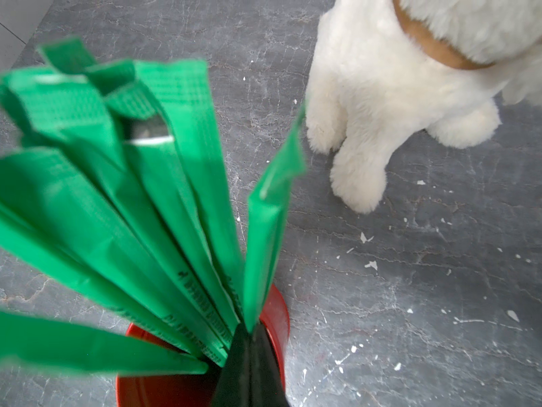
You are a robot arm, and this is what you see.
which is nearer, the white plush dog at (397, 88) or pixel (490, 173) white plush dog at (397, 88)
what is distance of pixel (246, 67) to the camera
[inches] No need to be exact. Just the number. 11
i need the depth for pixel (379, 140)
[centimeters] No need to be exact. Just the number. 18
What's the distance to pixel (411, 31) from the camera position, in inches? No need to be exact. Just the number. 5
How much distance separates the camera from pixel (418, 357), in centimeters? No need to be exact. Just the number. 21
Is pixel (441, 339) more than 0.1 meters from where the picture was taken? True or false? true
